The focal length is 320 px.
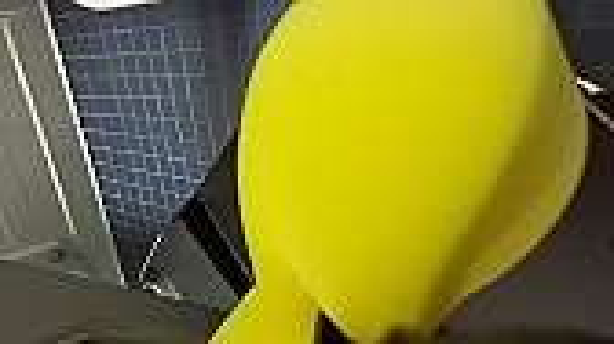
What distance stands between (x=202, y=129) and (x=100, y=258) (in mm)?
699

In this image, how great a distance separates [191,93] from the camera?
0.72 metres

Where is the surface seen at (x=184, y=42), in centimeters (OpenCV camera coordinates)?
(-24.5, -28.6, 68.6)

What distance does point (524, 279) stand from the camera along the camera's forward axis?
0.793 ft

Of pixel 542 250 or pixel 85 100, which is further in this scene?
pixel 85 100

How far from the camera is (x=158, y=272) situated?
0.54 metres

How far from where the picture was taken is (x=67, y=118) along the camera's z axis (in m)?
0.96

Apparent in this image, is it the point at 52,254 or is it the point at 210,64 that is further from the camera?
the point at 52,254

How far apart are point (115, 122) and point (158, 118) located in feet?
0.62

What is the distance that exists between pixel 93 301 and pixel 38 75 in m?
0.97

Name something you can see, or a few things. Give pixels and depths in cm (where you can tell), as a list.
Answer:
- bright yellow sponge (403, 173)
- white panel (38, 166): 91.4 cm

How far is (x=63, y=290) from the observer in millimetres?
207

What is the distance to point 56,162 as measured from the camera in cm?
95.2

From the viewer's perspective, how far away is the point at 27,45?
2.814 feet

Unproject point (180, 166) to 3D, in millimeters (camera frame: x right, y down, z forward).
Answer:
(-304, -22, 827)

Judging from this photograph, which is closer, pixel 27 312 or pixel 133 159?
pixel 27 312

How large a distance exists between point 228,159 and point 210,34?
33.4 cm

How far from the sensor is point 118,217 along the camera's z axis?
41.77 inches
